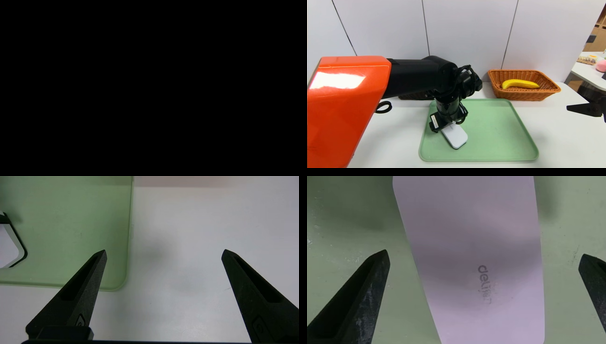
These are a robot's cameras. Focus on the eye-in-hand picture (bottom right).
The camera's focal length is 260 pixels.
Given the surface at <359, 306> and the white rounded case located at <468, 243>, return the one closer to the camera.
The surface at <359, 306>
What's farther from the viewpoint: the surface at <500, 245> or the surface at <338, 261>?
The surface at <338, 261>
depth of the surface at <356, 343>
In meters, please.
~0.083 m
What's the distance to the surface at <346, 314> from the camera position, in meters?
~0.083 m
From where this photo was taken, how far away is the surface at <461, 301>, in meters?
~0.130 m
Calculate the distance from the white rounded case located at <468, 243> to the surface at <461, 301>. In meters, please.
~0.031 m
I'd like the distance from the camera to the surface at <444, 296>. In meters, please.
~0.129 m
